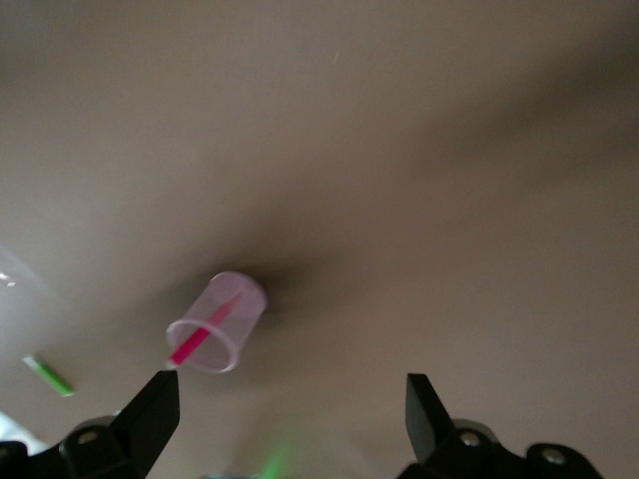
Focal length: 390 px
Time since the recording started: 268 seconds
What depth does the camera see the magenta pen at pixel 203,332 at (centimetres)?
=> 45.9 centimeters
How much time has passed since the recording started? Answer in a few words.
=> 268 seconds
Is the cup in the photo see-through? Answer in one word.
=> Yes
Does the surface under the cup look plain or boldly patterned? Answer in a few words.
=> Plain, with soft shadows
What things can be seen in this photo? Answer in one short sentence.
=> A translucent pinkish cup with a bright pink stick-like object in it, a green stick-like object and two black gripper fingers are on or above a plain surface.
